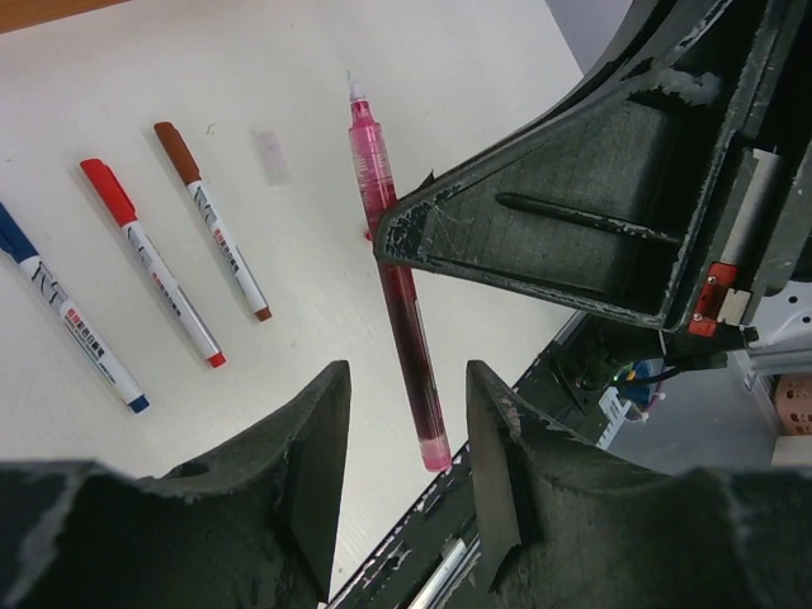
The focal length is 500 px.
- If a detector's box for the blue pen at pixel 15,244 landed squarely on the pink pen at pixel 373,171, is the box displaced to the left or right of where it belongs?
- right
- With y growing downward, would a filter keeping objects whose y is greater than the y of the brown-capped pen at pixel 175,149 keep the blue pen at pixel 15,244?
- yes
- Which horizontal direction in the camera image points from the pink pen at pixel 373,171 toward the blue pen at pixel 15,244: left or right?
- left
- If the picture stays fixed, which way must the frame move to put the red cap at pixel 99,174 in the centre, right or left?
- left
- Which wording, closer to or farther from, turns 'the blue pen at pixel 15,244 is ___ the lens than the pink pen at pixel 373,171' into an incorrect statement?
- closer to
